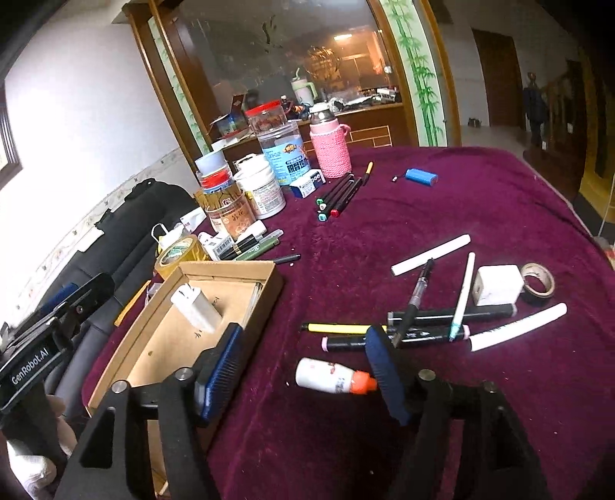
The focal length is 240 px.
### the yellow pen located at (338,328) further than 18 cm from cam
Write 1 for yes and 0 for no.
1

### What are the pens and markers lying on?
They are lying on a table covered with a dark maroon cloth.

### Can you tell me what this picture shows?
A robot's gripper reaches over a cloth-covered table scattered with pens, markers, tape, a small white bottle and an open cardboard box, with jars and a pink flask further back.

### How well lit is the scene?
Fairly bright, dimmer in the background

